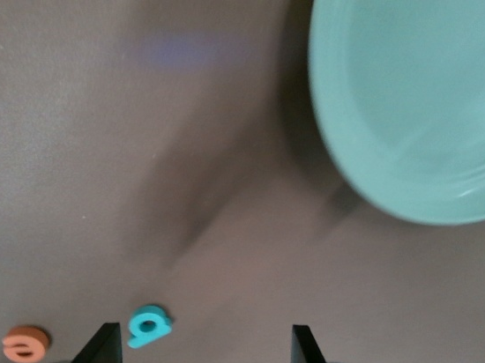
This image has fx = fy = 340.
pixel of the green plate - [422, 107]
